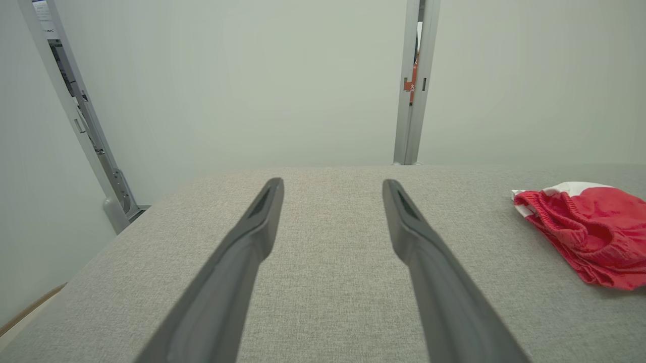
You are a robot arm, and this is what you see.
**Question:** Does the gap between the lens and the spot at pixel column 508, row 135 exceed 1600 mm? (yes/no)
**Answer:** no

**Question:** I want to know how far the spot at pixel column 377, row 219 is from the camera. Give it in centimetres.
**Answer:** Roughly 33.1 cm.

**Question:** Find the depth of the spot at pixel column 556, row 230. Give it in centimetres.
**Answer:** Somewhere near 24.9 cm.

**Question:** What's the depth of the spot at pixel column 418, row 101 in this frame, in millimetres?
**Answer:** Estimated at 721 mm.

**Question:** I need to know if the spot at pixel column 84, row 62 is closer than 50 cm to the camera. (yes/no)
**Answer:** no

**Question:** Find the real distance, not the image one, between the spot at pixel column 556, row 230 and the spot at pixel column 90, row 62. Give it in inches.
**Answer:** I'd say 44.1 in.

